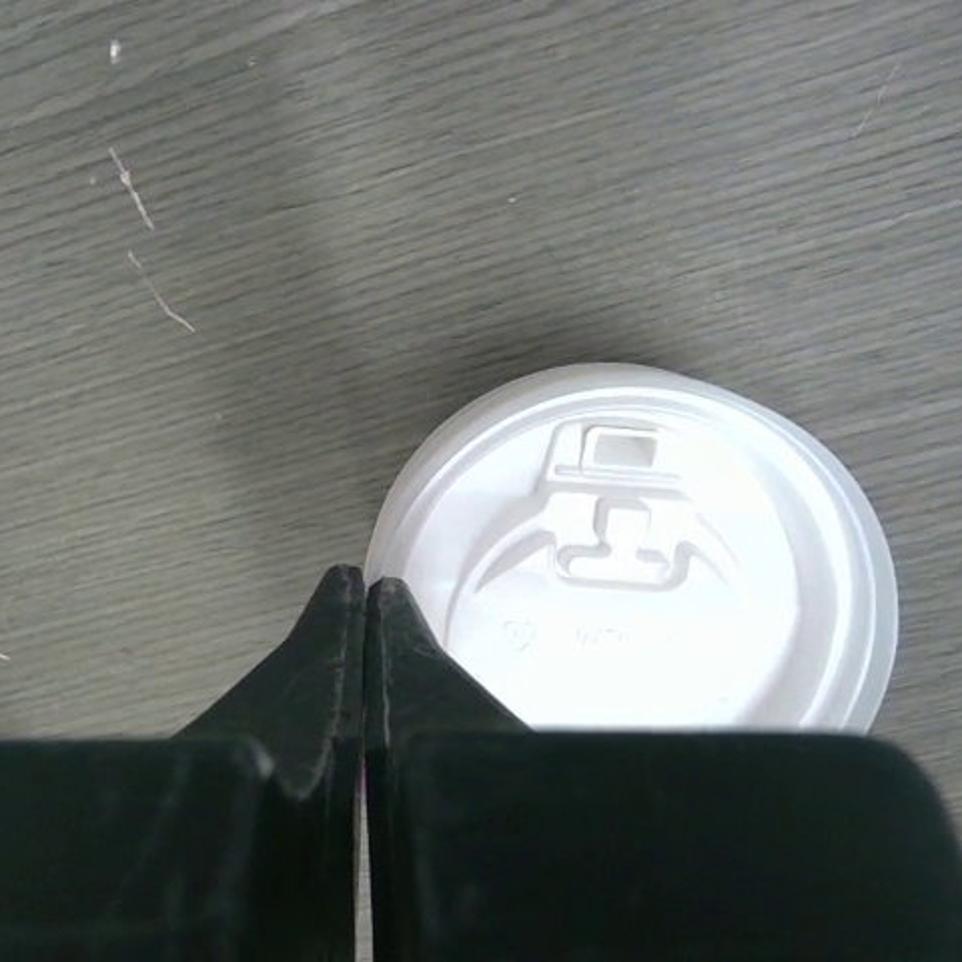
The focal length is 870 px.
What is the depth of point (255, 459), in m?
0.189
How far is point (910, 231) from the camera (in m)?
0.167
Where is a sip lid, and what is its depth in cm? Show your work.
Location: (628, 536)
Opposite edges: (371, 543), (887, 550)
Span in pixels = √((887 − 371)² + (550 − 543)²) = 516 px
Real span ≈ 9.0 cm
Distance from the camera = focal length × real span ÷ span in pixels = 870 × 9.0 ÷ 516 = 15.2 cm
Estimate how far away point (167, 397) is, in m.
0.185
